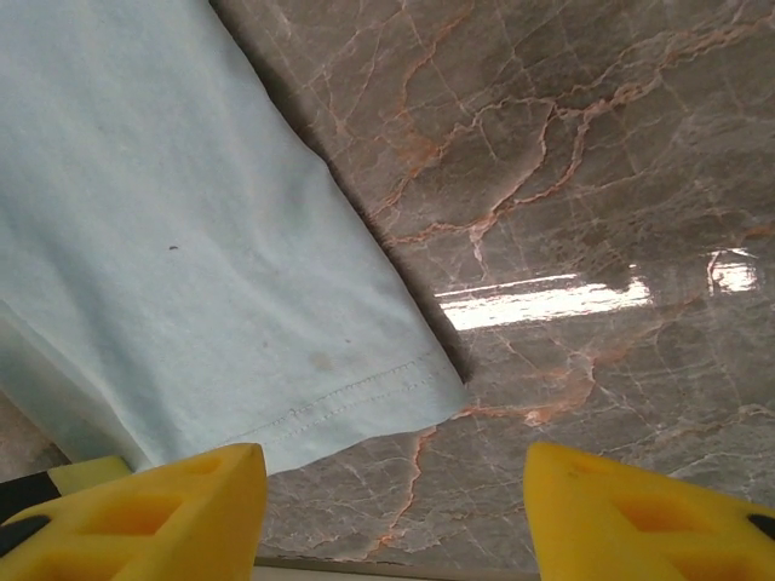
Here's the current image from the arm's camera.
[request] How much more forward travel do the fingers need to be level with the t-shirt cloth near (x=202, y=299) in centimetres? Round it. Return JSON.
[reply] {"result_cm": 9}
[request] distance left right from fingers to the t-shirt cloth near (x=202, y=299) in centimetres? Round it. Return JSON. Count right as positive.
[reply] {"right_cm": -7}
